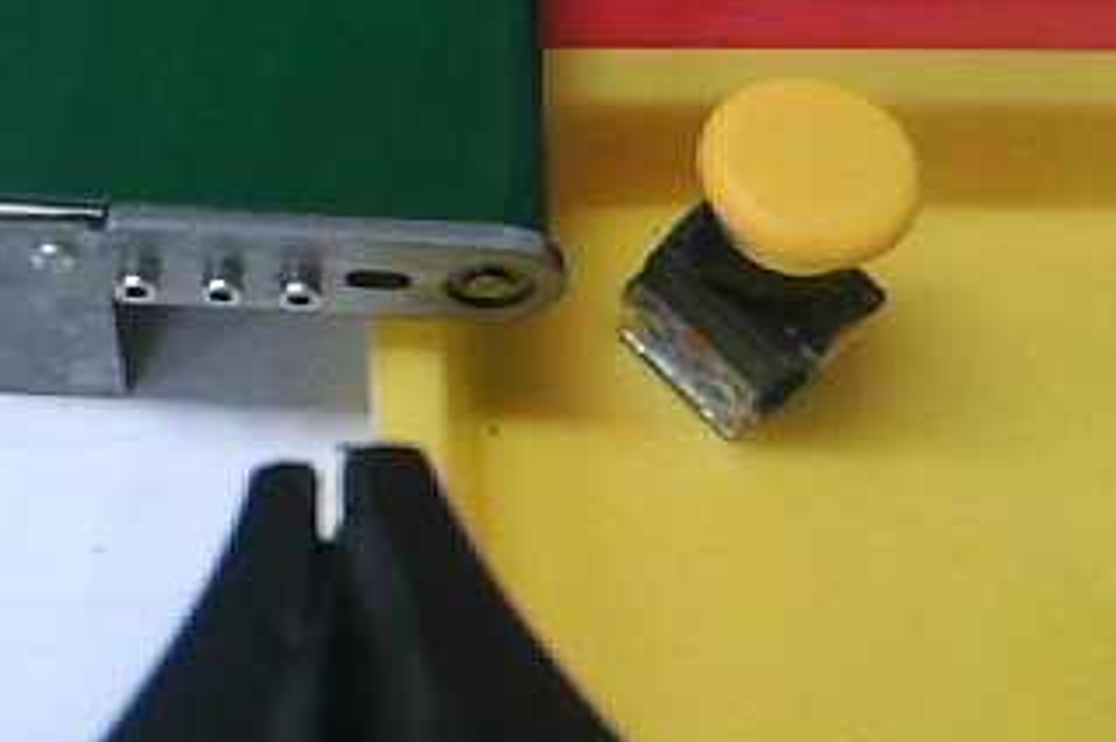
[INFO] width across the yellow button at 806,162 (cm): 3.6
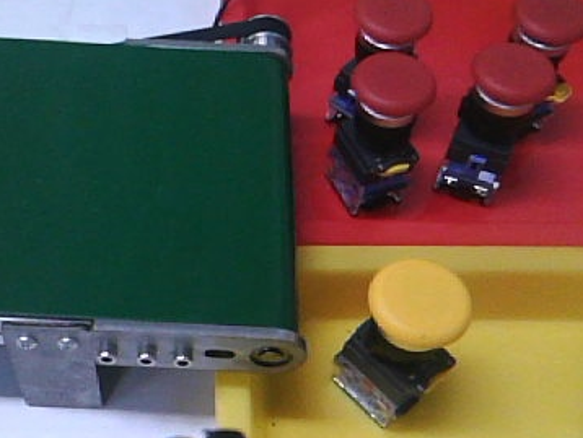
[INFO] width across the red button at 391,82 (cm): 3.6
